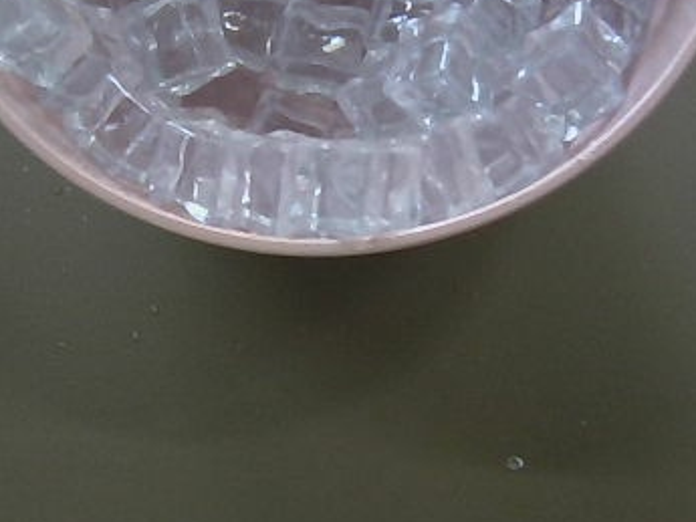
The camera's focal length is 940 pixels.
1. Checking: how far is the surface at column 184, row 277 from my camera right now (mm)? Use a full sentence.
The camera is separated from the surface at column 184, row 277 by 305mm.
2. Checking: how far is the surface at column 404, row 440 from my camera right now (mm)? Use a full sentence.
The camera is separated from the surface at column 404, row 440 by 292mm.
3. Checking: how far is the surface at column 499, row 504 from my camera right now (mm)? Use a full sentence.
The camera is separated from the surface at column 499, row 504 by 288mm.
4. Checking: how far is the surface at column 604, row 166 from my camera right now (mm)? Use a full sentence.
The camera is separated from the surface at column 604, row 166 by 304mm.
